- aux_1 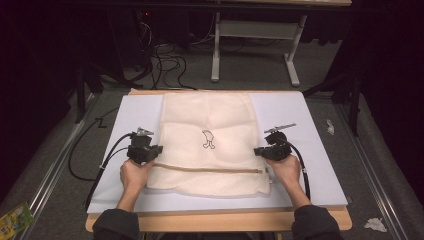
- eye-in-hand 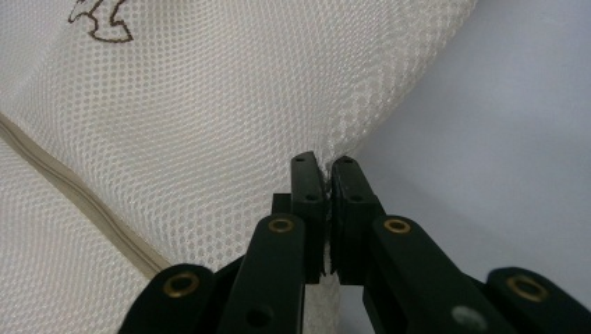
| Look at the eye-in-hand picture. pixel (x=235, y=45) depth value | 0.176 m |
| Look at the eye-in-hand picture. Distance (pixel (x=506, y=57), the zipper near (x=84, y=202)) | 0.234 m |
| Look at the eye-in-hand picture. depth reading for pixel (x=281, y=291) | 0.053 m |
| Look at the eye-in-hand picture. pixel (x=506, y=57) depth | 0.144 m |
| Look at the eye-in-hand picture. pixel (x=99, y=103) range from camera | 0.181 m |
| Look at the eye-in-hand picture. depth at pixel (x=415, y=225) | 0.069 m |
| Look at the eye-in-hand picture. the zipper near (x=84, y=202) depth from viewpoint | 0.170 m |
